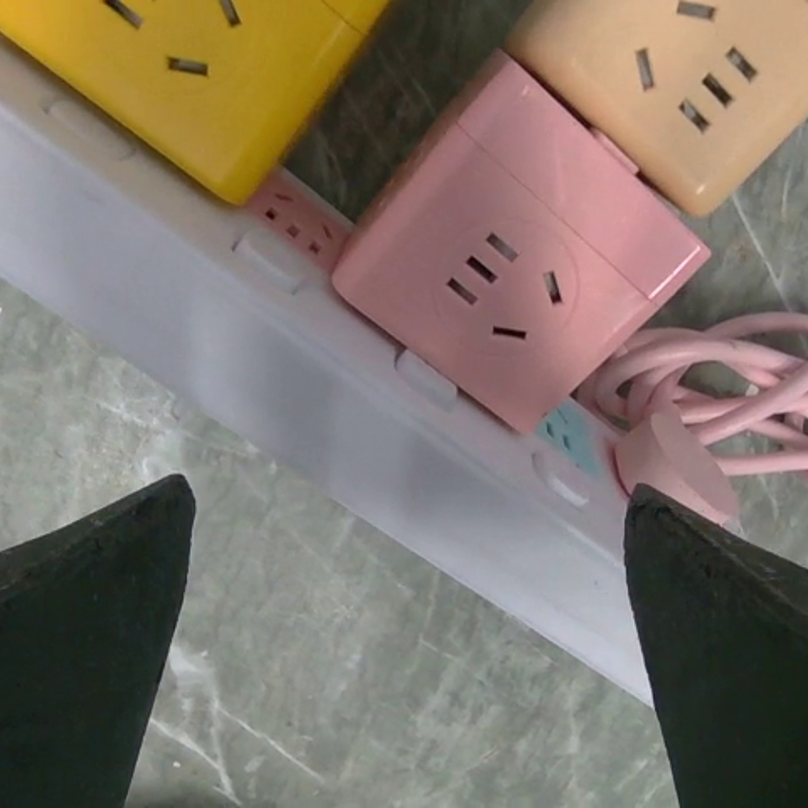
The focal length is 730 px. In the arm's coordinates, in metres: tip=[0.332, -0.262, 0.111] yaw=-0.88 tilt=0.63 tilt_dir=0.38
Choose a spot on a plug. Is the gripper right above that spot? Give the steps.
Plug: pixel (699, 76)
Where the gripper would land: (403, 483)
Offset right in the picture ≈ 0.061 m
Offset up in the picture ≈ 0.082 m
Picture right, in the arm's axes = (cos(yaw), sin(yaw)) = (cos(-0.88), sin(-0.88)) = (0.637, -0.771)
Picture up, in the arm's axes = (-sin(yaw), cos(yaw)) = (0.771, 0.637)
Move = offset right × picture right + offset up × picture up = 0.061 × (0.637, -0.771) + 0.082 × (0.771, 0.637) = (0.102, 0.005) m
Target = tip + move = (0.332, -0.262) + (0.102, 0.005) = (0.434, -0.257) m
Length of the move = √(0.102² + 0.005²) = 0.102 m
Lined up (within 0.02 m)? 0.102 ≥ 0.02, so no
